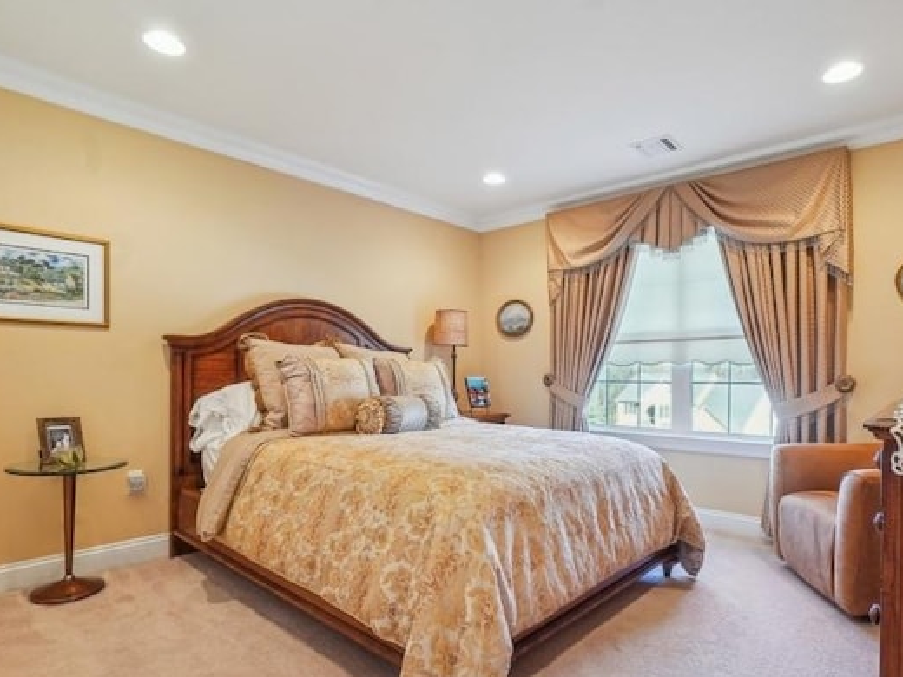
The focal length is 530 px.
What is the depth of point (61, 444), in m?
2.613
